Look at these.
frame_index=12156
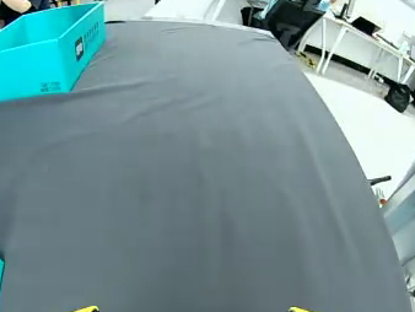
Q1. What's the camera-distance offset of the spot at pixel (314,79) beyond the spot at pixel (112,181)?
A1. 91.9in

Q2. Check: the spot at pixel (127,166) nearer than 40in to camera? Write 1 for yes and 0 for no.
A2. 1

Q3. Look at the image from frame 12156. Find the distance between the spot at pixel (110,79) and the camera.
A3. 22.8in

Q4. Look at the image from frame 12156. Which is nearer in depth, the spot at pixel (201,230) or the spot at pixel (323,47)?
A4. the spot at pixel (201,230)

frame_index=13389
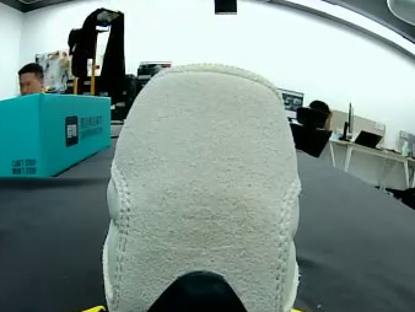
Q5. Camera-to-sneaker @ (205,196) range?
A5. 2.9in

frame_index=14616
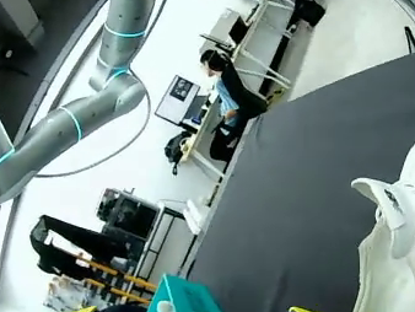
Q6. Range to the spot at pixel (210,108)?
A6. 112.6in

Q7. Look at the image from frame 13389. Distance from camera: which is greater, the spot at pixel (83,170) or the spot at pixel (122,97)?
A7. the spot at pixel (122,97)

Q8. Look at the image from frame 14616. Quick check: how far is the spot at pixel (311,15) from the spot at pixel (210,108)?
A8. 80.7in

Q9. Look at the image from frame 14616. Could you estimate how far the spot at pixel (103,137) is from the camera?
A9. 122.1in

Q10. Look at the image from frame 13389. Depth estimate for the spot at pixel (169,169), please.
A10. 3.0in

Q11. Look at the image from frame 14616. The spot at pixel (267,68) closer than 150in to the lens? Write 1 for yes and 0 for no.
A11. 1

